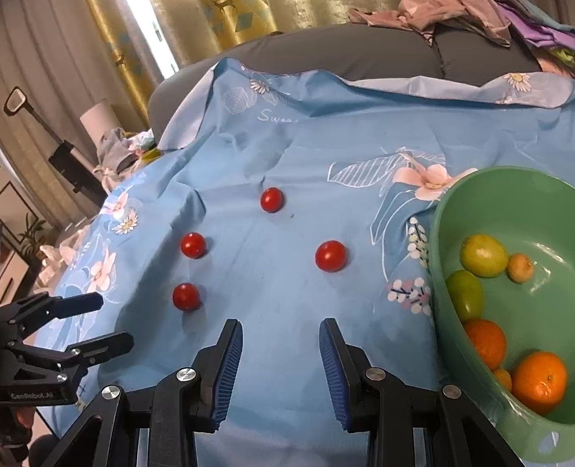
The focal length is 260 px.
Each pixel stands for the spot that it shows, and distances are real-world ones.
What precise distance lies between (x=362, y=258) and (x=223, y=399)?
7.43 inches

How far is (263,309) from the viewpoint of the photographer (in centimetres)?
22.6

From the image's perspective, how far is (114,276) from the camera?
31.9 cm

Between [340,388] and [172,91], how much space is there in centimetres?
75.5

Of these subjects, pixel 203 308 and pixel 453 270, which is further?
pixel 203 308

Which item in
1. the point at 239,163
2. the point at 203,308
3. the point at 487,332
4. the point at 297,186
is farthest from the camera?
the point at 239,163

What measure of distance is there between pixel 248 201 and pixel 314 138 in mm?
178

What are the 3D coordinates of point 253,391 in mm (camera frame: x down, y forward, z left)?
(118, 170, 25)

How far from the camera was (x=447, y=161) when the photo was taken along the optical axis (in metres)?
0.289

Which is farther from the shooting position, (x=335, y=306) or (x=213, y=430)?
(x=335, y=306)

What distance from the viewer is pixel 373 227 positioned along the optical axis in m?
0.250

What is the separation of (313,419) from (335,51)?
0.610 metres

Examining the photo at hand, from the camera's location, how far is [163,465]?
0.036 metres

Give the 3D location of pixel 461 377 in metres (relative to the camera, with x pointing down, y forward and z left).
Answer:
(0.076, 0.103, -0.096)

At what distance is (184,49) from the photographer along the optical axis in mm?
796

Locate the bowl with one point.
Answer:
(572, 230)

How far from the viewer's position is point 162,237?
0.299m

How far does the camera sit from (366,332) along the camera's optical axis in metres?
0.178
